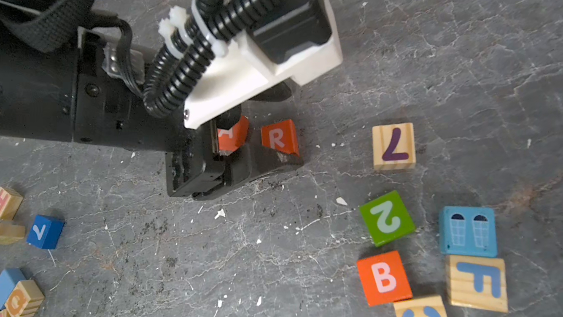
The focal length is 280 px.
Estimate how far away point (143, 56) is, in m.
0.155
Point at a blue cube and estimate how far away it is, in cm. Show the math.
Position in the image: (467, 230)
Edge pixels: (468, 255), (469, 207)
Size in pixels = sqrt((469 - 468)^2 + (255 - 207)^2) = 48 px
Actual size: about 2.9 cm
Distance = focal length * actual size / size in pixels = 280 * 2.9 / 48 = 16.9 cm
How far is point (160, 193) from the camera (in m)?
0.291
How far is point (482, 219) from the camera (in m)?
0.181
